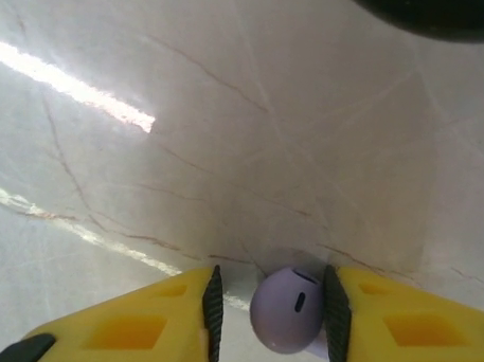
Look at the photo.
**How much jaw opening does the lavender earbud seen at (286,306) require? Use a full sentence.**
The lavender earbud seen at (286,306) measures 1.5 centimeters across.

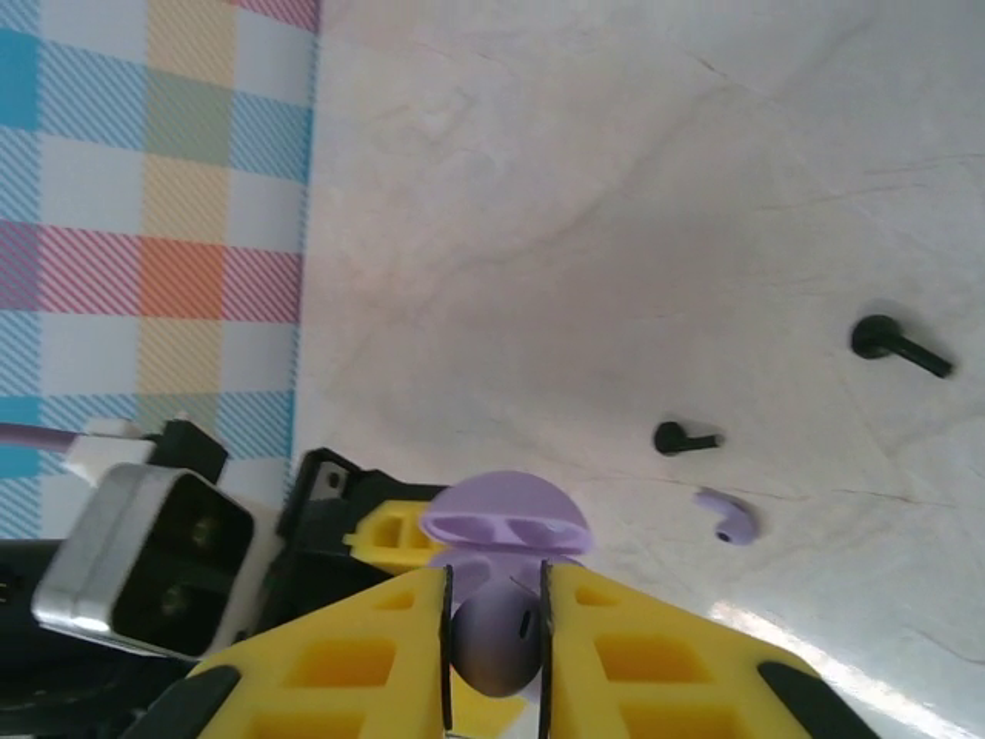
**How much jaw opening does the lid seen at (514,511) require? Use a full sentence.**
The lid seen at (514,511) measures 2.0 centimeters across.

